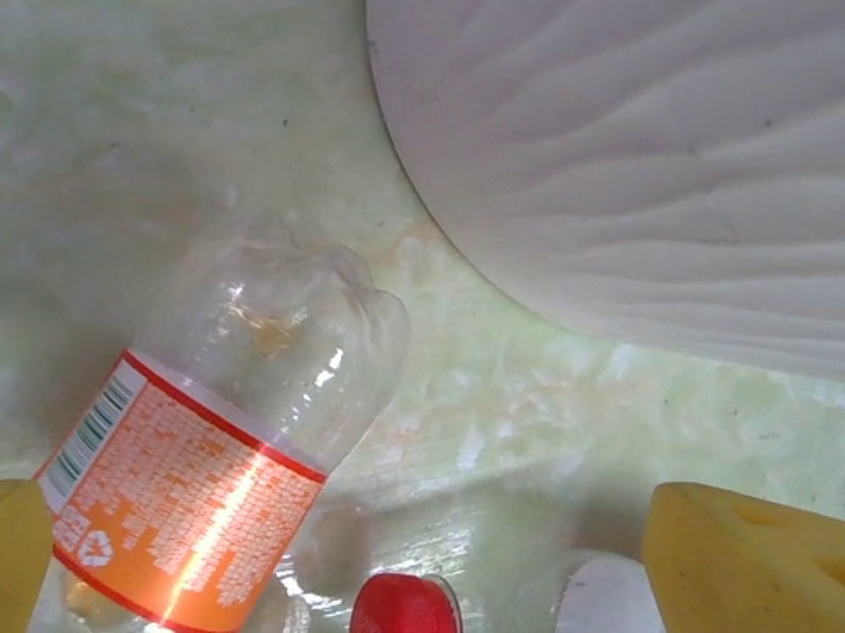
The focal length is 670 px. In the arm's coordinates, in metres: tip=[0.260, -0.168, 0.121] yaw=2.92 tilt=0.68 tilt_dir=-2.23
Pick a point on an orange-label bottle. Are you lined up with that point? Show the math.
Orange-label bottle: pixel (194, 496)
Spot straight below the gripper: (271, 427)
Error right in the image: about -0.016 m
Error up in the image: about -0.013 m
Image right, in the arm's axes = (cos(yaw), sin(yaw)) = (cos(2.92), sin(2.92)) = (-0.976, 0.220)
Image up, in the arm's axes = (-sin(yaw), cos(yaw)) = (-0.220, -0.976)
Move = error right * image right + error up * image up = -0.016 * (-0.976, 0.220) + (-0.013) * (-0.220, -0.976) = (0.018, 0.009) m
Goal = tip + move = (0.260, -0.168) + (0.018, 0.009) = (0.278, -0.159) m
Distance to move = sqrt(0.018^2 + 0.009^2) = 0.02012 m
Lined up (within 0.02 m)? 0.02012 >= 0.02, so no
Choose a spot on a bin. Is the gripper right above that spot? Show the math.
Bin: pixel (643, 114)
Spot straight below the gripper: (271, 427)
Error right in the image: about 0.052 m
Error up in the image: about 0.058 m
Image right, in the arm's axes = (cos(yaw), sin(yaw)) = (cos(2.92), sin(2.92)) = (-0.976, 0.220)
Image up, in the arm's axes = (-sin(yaw), cos(yaw)) = (-0.220, -0.976)
Move = error right * image right + error up * image up = 0.052 * (-0.976, 0.220) + 0.058 * (-0.220, -0.976) = (-0.064, -0.045) m
Goal = tip + move = (0.260, -0.168) + (-0.064, -0.045) = (0.196, -0.213) m
Distance to move = sqrt((-0.064)^2 + (-0.045)^2) = 0.078 m
Lined up (within 0.02 m)? 0.078 >= 0.02, so no
